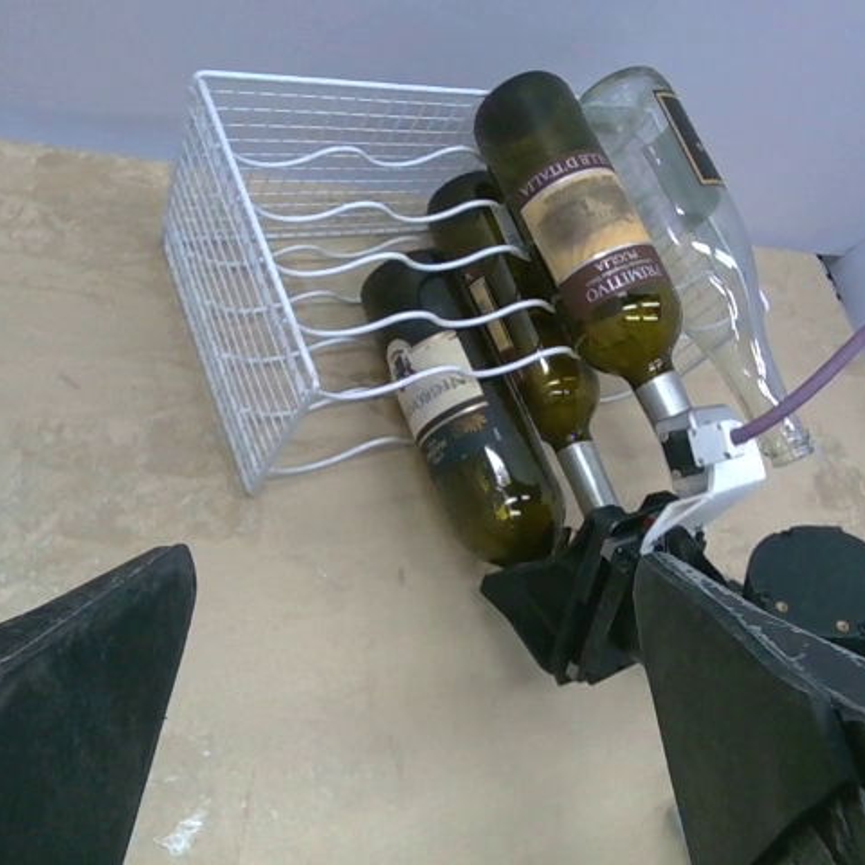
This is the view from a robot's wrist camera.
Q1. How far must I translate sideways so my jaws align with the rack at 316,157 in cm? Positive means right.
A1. -8.0

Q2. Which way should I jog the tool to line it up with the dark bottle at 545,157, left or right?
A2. right

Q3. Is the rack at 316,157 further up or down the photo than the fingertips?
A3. up

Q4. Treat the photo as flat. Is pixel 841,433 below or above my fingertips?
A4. above

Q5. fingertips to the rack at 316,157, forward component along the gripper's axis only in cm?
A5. 38.7

